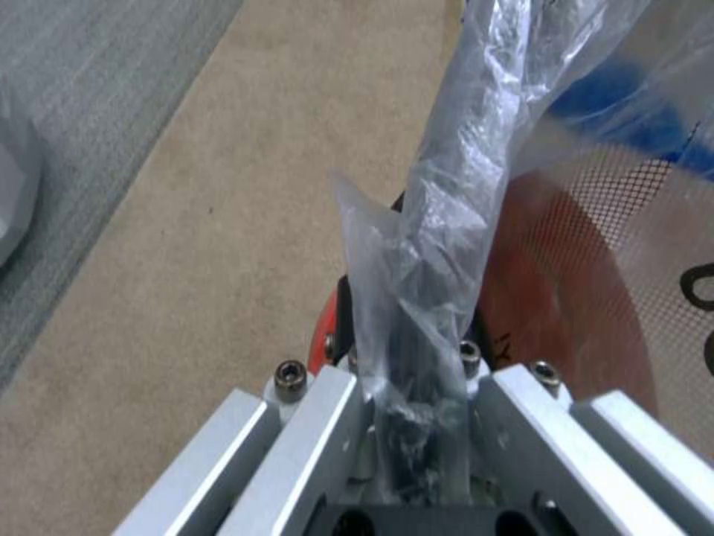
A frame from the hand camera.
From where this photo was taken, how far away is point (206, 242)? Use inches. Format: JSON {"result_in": 22.8}
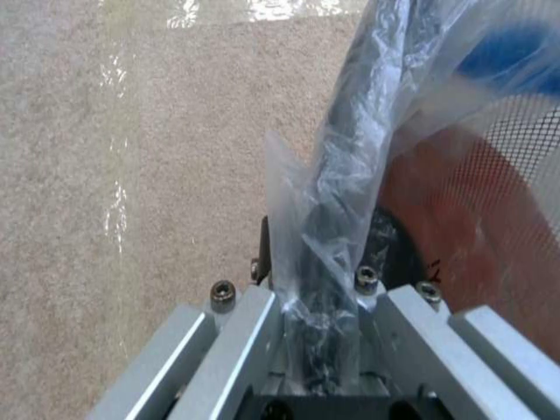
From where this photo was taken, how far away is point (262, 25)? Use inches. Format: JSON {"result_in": 14.7}
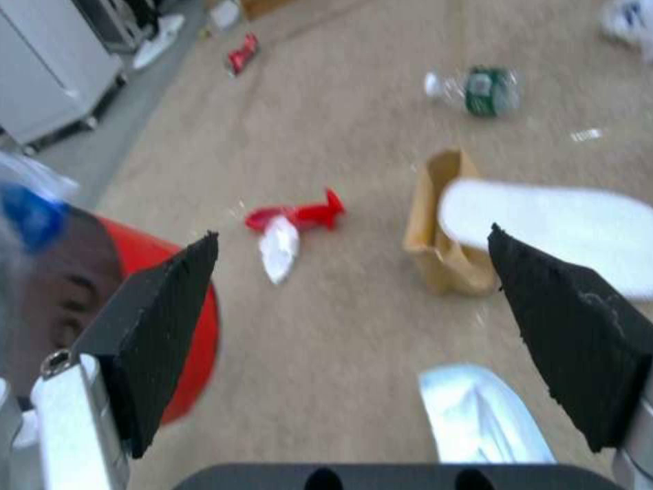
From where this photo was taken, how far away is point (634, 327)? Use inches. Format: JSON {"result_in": 2.9}
